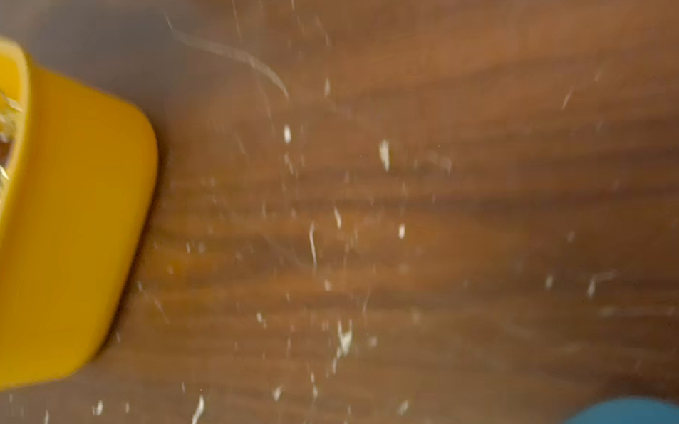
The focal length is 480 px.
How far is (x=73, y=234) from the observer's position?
10.14 inches

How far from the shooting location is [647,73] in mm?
121

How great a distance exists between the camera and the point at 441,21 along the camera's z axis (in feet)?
0.570

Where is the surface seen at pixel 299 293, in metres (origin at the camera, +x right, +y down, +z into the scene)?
(-0.013, 0.030, 0.202)

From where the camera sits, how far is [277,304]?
0.210 meters

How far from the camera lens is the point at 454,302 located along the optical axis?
15.4 centimetres

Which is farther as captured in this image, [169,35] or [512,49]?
[169,35]

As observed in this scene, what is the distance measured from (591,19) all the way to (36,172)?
9.27 inches

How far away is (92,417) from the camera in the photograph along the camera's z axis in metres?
0.292

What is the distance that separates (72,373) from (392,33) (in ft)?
0.772

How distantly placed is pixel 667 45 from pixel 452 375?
0.113 meters

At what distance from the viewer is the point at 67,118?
0.251m

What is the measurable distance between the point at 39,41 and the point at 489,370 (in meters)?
0.454

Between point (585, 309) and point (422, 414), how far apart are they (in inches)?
2.45

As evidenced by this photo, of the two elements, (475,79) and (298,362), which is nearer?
(475,79)

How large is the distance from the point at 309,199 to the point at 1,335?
151 mm

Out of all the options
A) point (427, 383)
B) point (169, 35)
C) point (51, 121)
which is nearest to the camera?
point (427, 383)

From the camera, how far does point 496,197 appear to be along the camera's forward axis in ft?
0.487

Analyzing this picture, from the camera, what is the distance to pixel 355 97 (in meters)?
0.198

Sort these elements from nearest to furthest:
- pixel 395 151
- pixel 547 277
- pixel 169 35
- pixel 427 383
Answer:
pixel 547 277
pixel 427 383
pixel 395 151
pixel 169 35

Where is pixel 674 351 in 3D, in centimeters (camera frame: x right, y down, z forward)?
(8.5, 3.3, 10.9)

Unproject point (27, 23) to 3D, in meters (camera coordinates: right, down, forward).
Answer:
(-0.264, -0.156, 0.477)
